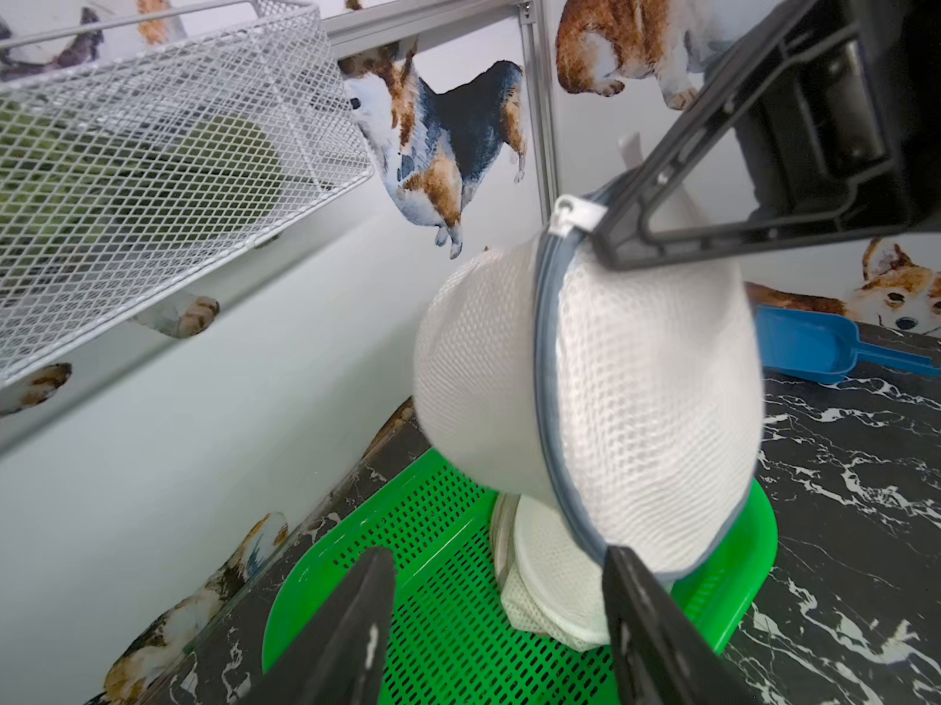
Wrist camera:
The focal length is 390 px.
**Question:** What lateral offset do the fingertips have to make up to be aligned with the green basket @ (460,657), in inches? Leave out the unit. Count right as positive.
**Answer:** -1.4

**Question:** Ignoring left-right and up-down, how far ahead of the fingers along the gripper's axis is the green basket, in inches? Leave out the unit.
**Answer:** 5.3

**Question:** Determine, in the wrist camera frame, whether the TCP must shift up or down to point straight at the green basket.
**Answer:** down

